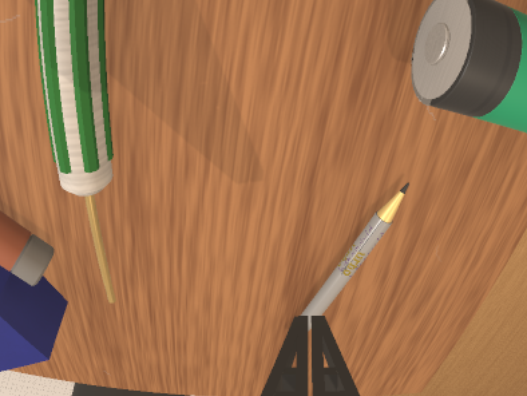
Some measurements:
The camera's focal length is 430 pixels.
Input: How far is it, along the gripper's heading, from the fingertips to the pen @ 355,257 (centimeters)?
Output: 4.2 cm
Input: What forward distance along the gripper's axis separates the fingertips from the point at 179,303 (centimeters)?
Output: 4.8 cm
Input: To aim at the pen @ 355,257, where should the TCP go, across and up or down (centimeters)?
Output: right 1.7 cm and up 0.1 cm
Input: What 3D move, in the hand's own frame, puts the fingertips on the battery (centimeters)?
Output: right 4.9 cm, up 6.8 cm and back 0.4 cm
